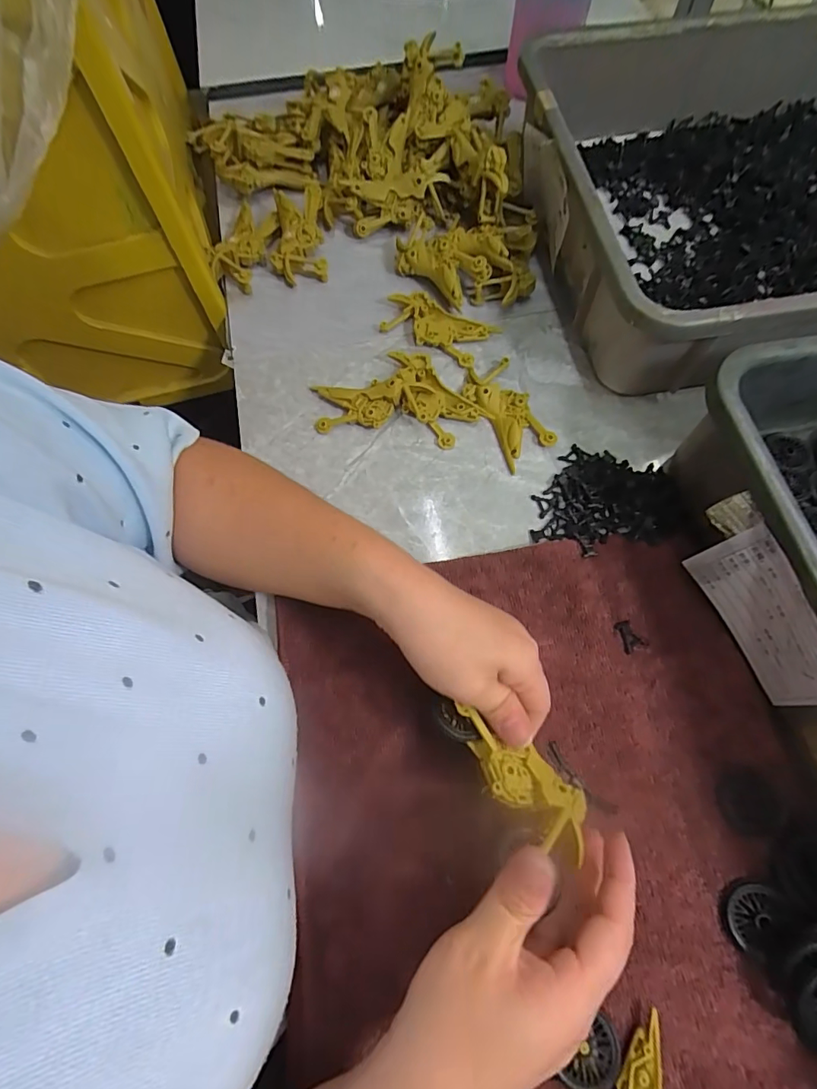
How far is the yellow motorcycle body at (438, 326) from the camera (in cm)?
44.1
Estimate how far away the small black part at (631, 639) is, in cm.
33.7
